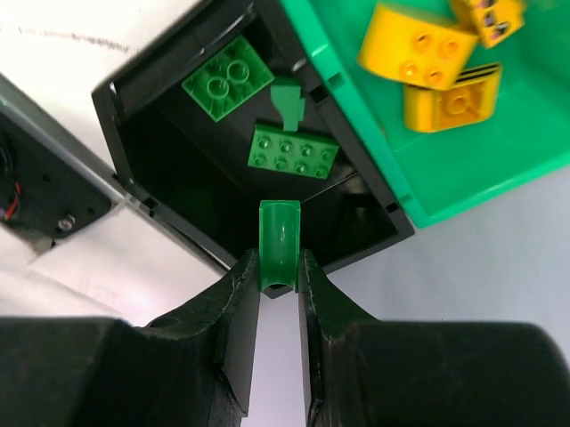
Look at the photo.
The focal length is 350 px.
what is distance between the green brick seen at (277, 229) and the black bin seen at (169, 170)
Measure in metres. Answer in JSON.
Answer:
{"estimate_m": 0.12}
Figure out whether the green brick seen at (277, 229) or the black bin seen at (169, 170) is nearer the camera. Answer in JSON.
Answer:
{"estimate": "green brick"}
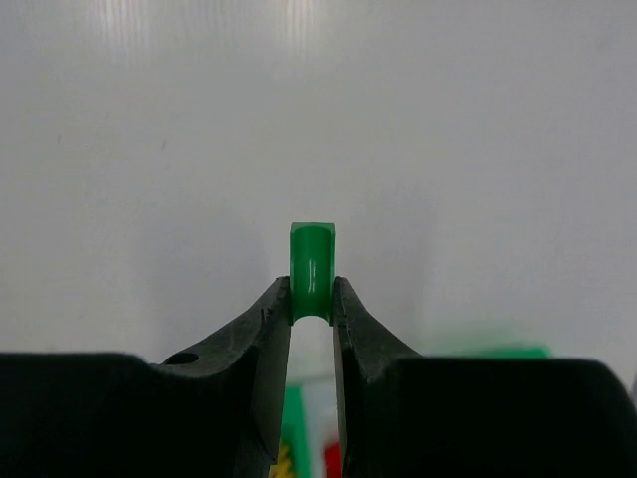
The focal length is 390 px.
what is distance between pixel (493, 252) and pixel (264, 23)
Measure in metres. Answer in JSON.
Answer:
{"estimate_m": 0.28}
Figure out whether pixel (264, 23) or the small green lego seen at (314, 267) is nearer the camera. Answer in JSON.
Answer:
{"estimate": "small green lego seen at (314, 267)"}
